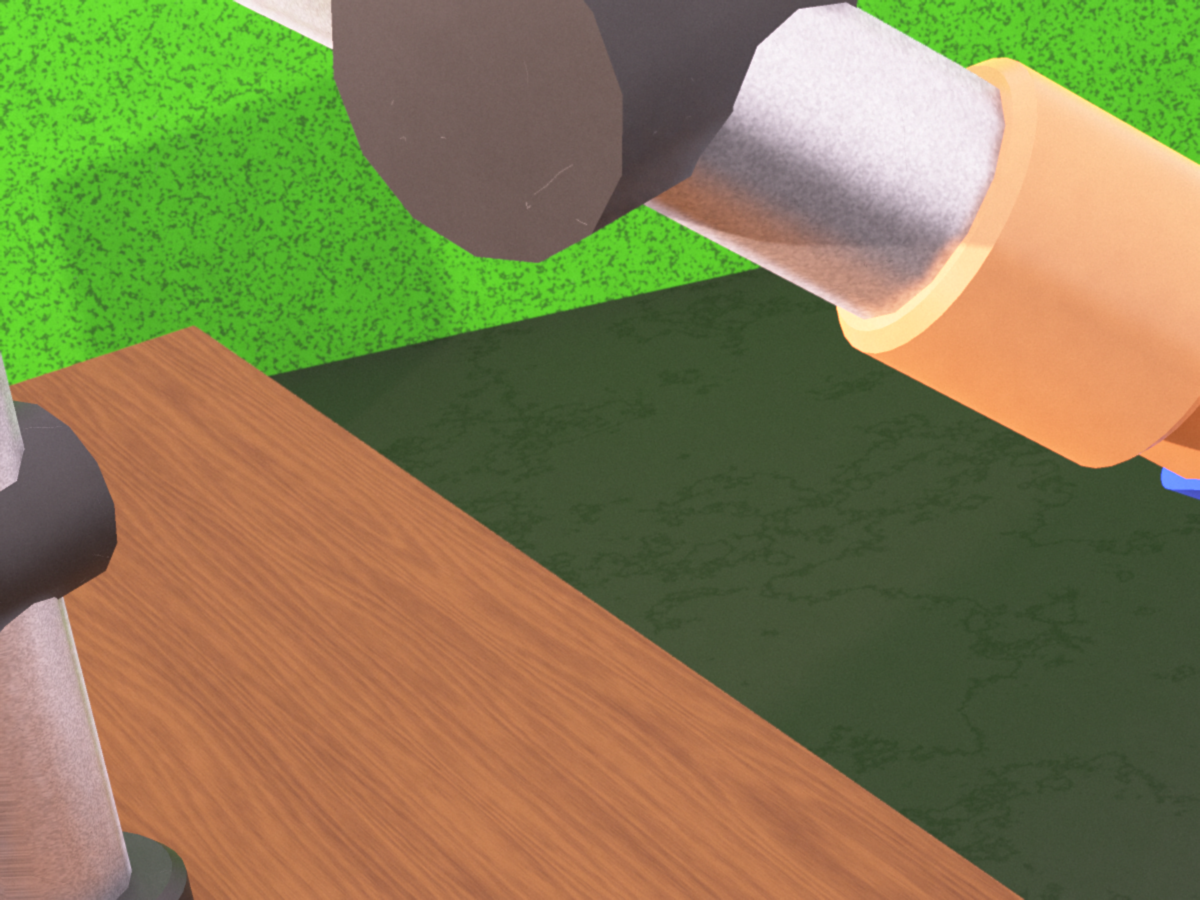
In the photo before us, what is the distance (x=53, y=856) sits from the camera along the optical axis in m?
1.06

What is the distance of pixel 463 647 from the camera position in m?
1.28

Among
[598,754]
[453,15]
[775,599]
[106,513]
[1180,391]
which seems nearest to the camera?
[453,15]

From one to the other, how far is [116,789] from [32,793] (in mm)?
176

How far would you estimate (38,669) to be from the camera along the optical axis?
103.6 centimetres

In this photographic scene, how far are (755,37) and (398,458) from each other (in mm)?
2986

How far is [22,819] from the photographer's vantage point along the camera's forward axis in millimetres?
1049

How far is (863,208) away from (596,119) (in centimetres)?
6.0

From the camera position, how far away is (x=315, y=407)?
371.5 centimetres

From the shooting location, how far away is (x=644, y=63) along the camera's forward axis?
1.784 feet

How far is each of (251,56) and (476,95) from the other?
317.7 cm

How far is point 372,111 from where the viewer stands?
57.6 centimetres

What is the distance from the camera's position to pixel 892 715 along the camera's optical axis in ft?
9.33

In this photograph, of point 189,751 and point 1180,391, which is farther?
point 189,751

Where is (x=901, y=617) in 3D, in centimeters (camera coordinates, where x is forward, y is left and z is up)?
(300.8, -27.0, -15.0)

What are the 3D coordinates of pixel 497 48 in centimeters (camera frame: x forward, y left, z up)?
(55.2, 1.7, 6.6)

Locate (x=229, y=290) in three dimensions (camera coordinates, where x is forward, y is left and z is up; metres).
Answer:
(3.786, 0.417, 0.180)

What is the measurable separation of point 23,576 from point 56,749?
62 millimetres

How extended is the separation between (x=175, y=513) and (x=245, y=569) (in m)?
0.08

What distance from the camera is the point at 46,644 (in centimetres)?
103.7

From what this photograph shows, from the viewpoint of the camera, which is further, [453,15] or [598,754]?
[598,754]

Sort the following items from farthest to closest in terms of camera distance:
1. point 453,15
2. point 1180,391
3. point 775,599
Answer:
1. point 775,599
2. point 1180,391
3. point 453,15

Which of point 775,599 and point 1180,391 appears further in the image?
point 775,599
